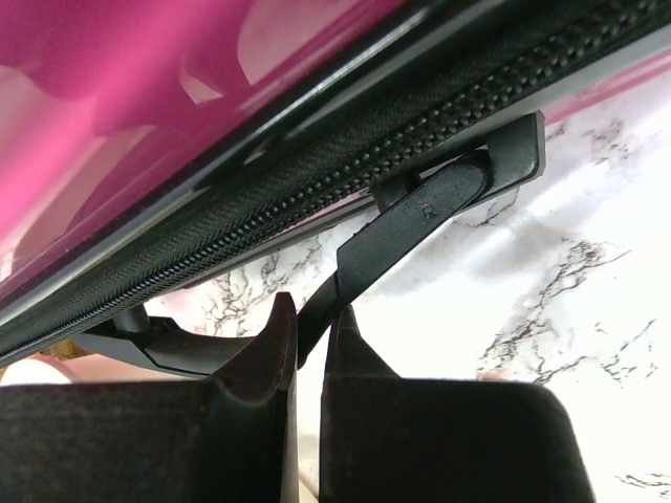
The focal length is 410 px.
Estimate, in the real 3D scene, the distance from the surface at <416, 161> to the surface at <480, 83>. Report lengths in centimetres. Number only. Answer: 2.2
Tell me the distance from the camera to the surface at <480, 83>. Report lengths in centimetres. Number only. Answer: 7.9
Depth reading at the surface at <306, 175>? Report lengths in centimetres. Number only. Answer: 9.6
Of the surface at <494, 308> and the surface at <370, 147>, which one is farther from the camera? Answer: surface at <494, 308>
From the camera's point of view, is the surface at <599, 151> more than 11 centimetres away? Answer: yep
